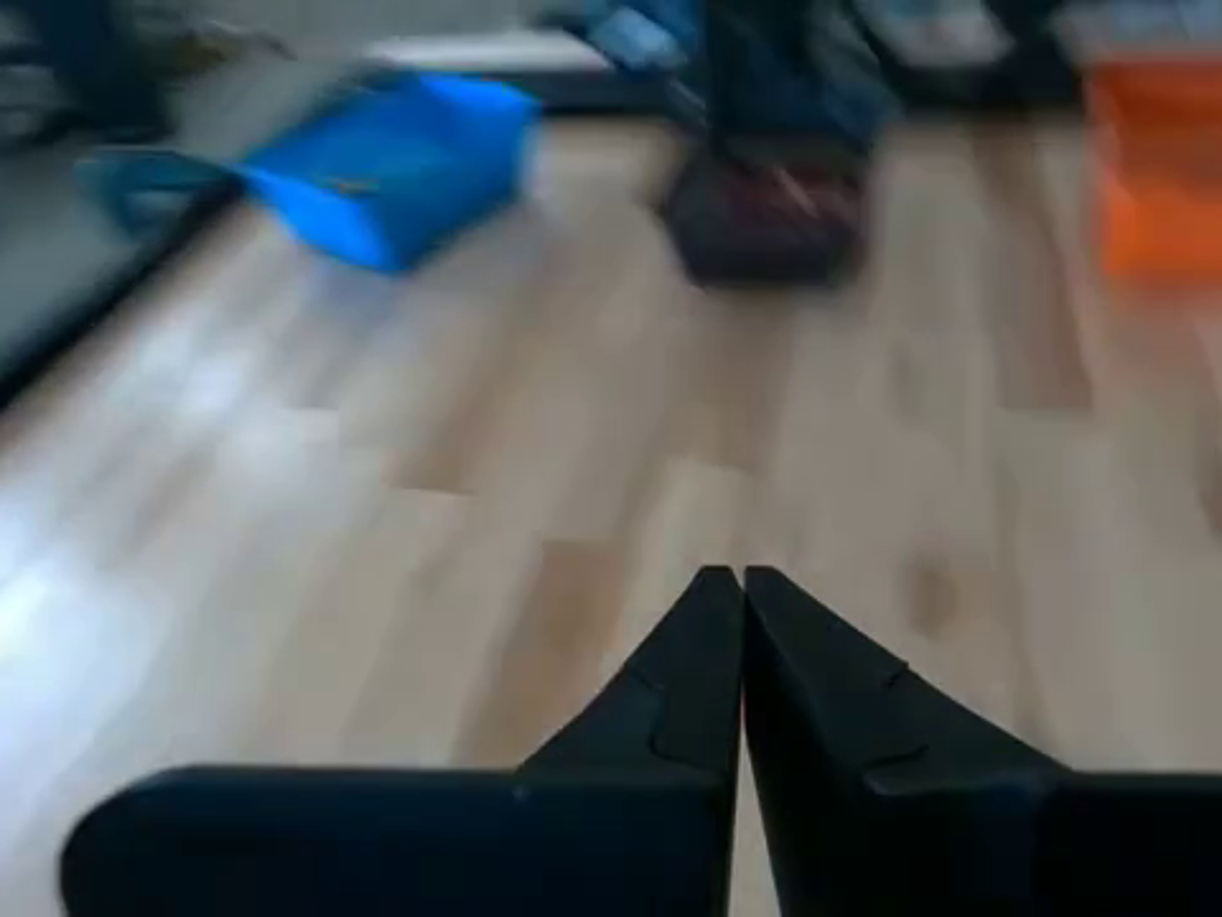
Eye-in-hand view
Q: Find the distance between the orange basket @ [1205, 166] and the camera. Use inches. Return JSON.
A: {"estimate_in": 18.5}
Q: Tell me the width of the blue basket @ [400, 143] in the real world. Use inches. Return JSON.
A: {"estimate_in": 6.5}
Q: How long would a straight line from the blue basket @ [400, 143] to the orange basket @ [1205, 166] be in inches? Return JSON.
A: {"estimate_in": 20.1}
